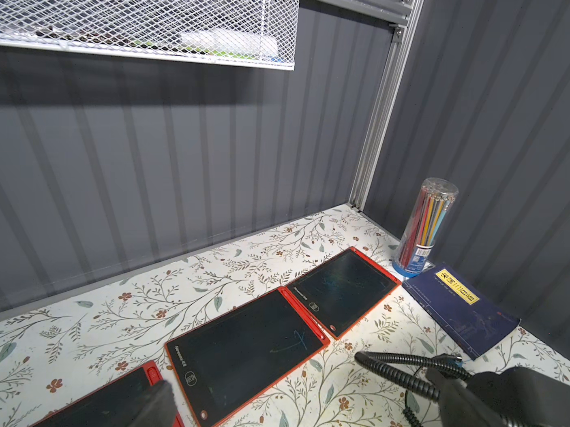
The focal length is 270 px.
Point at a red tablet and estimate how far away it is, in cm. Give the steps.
Position in the image: (233, 356)
Edges: (182, 390), (300, 305)
Size in the image = √((300 − 182)² + (390 − 305)²) = 145 px
Actual size ≈ 21.9 cm
Distance from the camera = focal length × actual size ÷ size in the image = 270 × 21.9 ÷ 145 = 40.8 cm
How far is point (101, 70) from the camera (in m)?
0.364
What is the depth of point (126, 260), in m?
0.522
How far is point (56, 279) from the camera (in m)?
0.462
